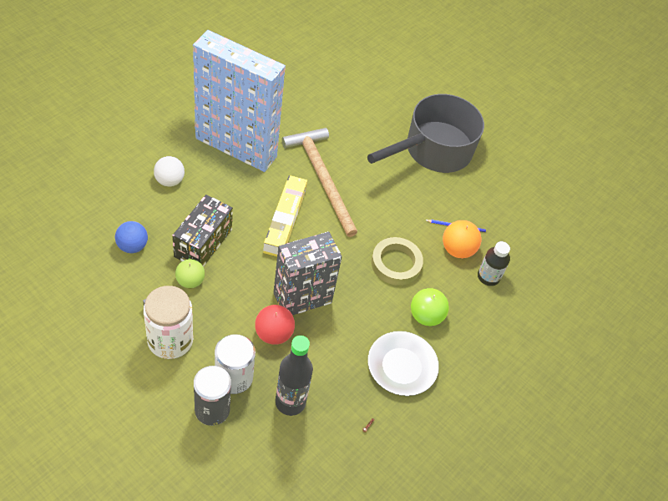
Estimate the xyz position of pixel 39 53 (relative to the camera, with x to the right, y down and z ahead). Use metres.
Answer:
(-0.727, -0.488, 2.087)

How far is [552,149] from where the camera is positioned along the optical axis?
6.899ft

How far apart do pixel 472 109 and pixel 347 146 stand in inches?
12.27

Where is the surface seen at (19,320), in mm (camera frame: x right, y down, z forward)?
(-618, 137, 1662)

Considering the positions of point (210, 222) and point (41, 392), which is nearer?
point (41, 392)

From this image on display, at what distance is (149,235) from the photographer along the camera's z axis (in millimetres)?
1814

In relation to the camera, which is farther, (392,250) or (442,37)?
(442,37)

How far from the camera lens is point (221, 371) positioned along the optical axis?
1515 millimetres

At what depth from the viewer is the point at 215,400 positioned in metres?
1.49

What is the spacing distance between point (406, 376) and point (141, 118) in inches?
34.76

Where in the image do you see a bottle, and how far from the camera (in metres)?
[294,378], 1.494 metres

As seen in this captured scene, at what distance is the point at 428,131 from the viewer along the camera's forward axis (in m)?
2.08

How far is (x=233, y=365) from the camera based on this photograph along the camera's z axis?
1.54 metres

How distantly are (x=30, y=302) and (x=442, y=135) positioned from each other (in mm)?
1033

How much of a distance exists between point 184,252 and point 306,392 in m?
0.41

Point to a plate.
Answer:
[403,363]

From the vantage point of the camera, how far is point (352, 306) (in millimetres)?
1771

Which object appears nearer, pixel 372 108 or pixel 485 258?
pixel 485 258

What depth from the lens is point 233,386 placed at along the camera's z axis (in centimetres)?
159.3
